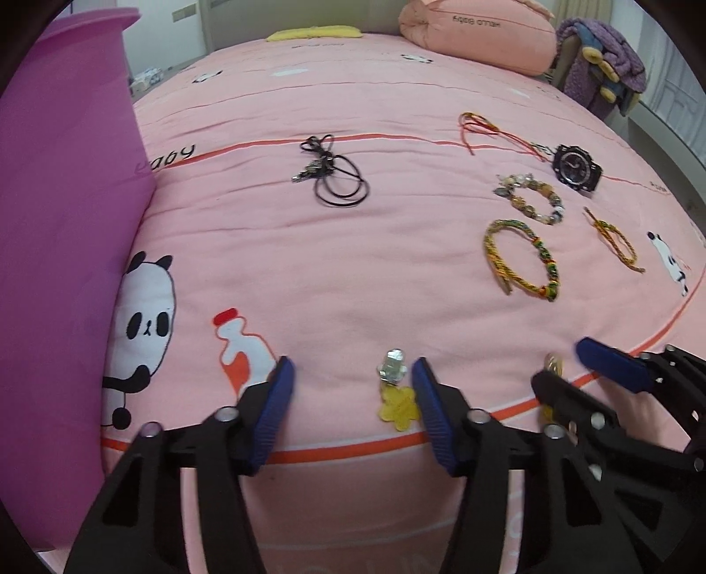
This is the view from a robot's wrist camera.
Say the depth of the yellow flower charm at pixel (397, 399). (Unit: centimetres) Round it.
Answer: Around 11 cm
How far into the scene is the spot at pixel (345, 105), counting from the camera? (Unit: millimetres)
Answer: Around 276 mm
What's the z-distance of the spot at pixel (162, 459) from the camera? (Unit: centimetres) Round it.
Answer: Around 5 cm
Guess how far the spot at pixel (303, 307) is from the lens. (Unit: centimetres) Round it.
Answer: Around 13 cm
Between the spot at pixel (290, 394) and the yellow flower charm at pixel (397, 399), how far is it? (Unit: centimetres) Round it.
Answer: Around 4 cm
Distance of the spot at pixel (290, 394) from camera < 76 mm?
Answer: No
